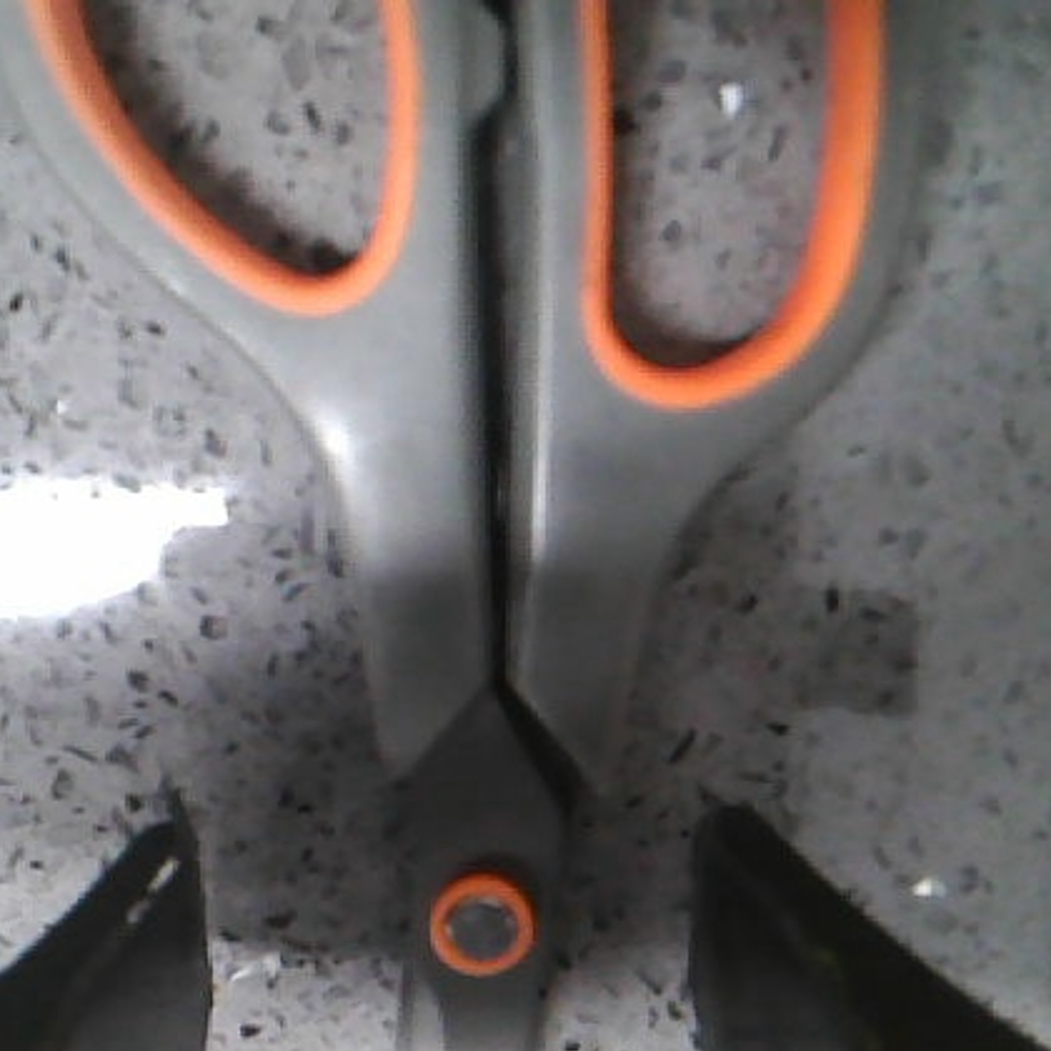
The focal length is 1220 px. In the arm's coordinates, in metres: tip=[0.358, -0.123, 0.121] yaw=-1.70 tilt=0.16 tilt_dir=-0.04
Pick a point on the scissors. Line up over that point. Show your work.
Scissors: pixel (519, 486)
Going straight down, the gripper lands at: (454, 876)
Error right in the picture: about 0.007 m
Error up in the picture: about 0.040 m
Picture right, in the arm's axes = (cos(yaw), sin(yaw)) = (cos(-1.70), sin(-1.70)) = (-0.129, -0.992)
Picture up, in the arm's axes = (-sin(yaw), cos(yaw)) = (0.992, -0.129)
Move = error right * picture right + error up * picture up = 0.007 * (-0.129, -0.992) + 0.040 * (0.992, -0.129) = (0.039, -0.012) m
Goal = tip + move = (0.358, -0.123) + (0.039, -0.012) = (0.397, -0.135) m
Distance to move = sqrt(0.039^2 + (-0.012)^2) = 0.041 m
Lined up before moving (within 0.02 m)? 0.041 >= 0.02, so no
